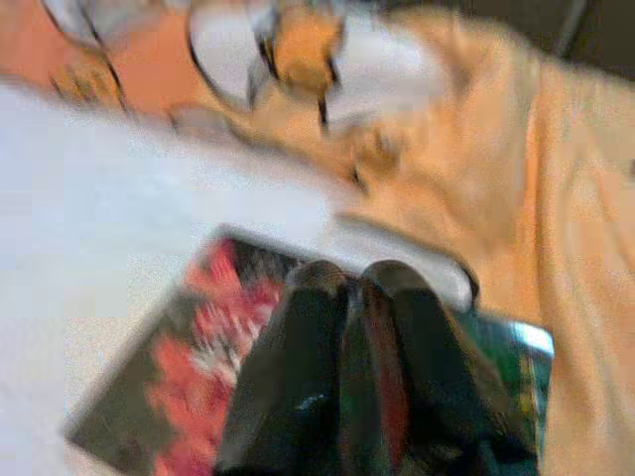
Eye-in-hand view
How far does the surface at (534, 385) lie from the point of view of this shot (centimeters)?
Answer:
I'd say 18.8 centimeters.
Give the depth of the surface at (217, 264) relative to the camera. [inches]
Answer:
The depth is 10.1 inches.
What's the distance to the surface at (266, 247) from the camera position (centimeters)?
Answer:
26.6 centimeters or so.
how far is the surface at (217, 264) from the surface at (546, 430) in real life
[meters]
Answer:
They're about 0.199 meters apart.
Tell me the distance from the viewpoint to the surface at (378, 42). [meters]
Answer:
Depth: 0.324 meters.
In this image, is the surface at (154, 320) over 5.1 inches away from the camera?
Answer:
yes
